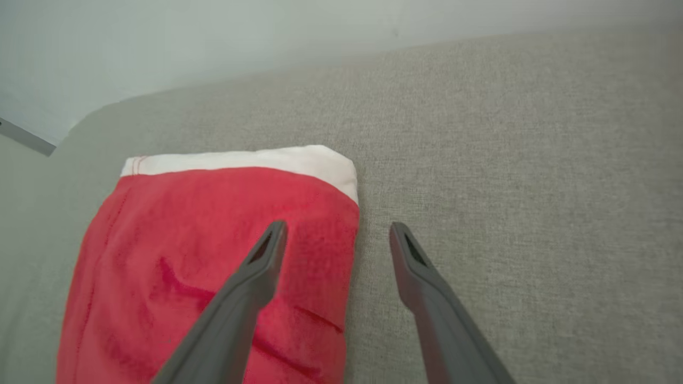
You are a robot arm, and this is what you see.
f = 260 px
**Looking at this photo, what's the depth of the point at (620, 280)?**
11.2cm

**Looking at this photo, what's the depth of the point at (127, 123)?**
36.4cm

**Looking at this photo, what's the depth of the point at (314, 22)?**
40.9cm

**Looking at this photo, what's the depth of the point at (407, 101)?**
20.2cm

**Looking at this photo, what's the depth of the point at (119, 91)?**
67.1cm

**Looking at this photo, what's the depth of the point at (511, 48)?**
20.3cm

